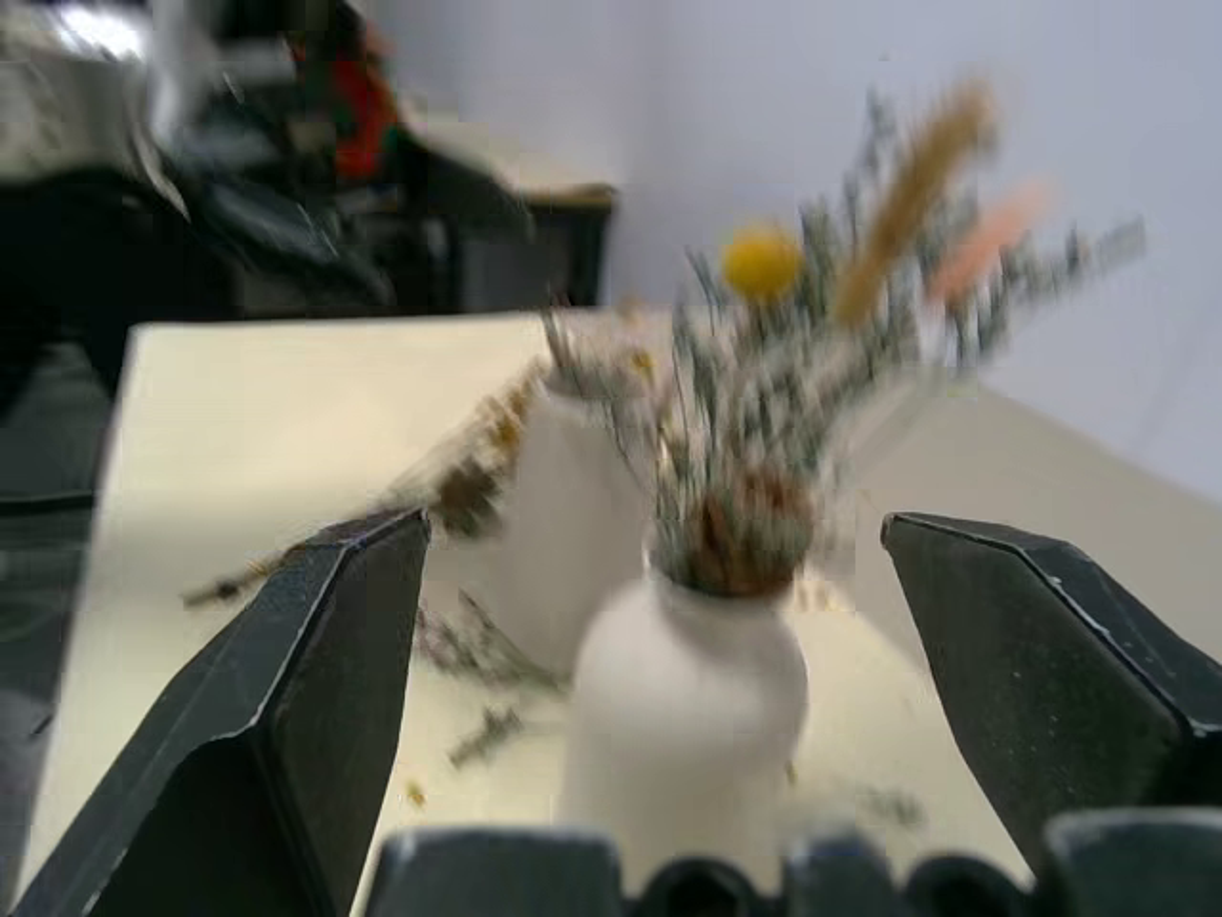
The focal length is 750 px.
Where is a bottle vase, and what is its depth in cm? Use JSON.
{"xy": [684, 726], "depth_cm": 21.9}
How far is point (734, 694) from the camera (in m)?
0.217
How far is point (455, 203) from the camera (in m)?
0.272
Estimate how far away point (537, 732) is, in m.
0.335
